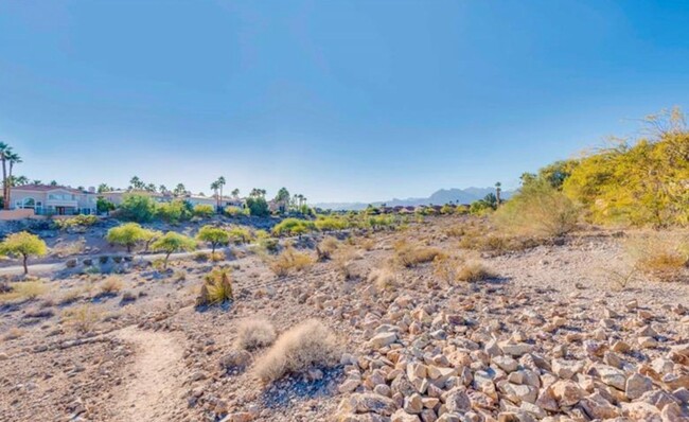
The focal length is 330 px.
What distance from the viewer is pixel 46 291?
61.7 feet

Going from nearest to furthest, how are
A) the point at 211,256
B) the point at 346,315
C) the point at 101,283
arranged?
the point at 346,315 → the point at 101,283 → the point at 211,256

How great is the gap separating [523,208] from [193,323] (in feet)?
57.9

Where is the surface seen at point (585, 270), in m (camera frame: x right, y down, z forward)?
(6.56, 1.63, 8.96)

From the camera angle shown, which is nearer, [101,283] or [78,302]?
[78,302]

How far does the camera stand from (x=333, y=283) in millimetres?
11680

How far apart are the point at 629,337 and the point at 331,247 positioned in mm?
21869

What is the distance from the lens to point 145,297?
1669 centimetres

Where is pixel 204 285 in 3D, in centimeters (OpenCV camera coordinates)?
(-532, 283, 1248)

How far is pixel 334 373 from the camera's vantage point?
4.81 meters

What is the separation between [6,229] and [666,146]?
57.9 m

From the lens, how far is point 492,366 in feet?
13.8

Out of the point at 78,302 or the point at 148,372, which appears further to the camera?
the point at 78,302

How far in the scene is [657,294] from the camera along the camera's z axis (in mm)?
6332

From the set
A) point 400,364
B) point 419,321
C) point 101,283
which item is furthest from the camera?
point 101,283

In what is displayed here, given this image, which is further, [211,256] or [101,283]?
[211,256]

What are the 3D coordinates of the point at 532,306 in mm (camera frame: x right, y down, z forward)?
(3699, 1886, 6480)

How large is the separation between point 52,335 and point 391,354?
12251mm

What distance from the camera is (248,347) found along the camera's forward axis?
20.9 feet

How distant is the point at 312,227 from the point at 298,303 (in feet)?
139

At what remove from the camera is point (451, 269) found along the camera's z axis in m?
10.3

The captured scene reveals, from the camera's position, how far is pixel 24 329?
12.5 meters

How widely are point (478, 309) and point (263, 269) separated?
1741cm
